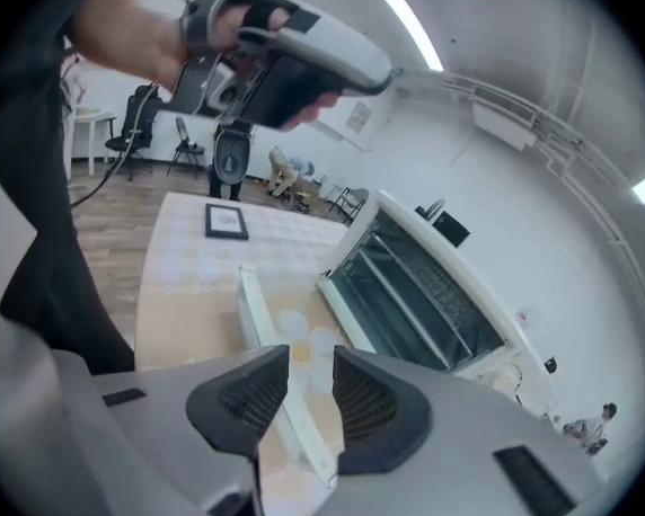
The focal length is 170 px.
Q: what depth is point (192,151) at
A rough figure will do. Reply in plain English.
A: In camera coordinates, point (192,151) has a depth of 1.7 m.
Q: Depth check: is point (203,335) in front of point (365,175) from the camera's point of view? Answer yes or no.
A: yes
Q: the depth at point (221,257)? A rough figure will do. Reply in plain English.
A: From where the picture was taken, point (221,257) is about 0.4 m away.
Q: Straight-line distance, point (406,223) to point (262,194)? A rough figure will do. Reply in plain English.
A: Measured in 3D, the distance from point (406,223) to point (262,194) is 2.8 m.
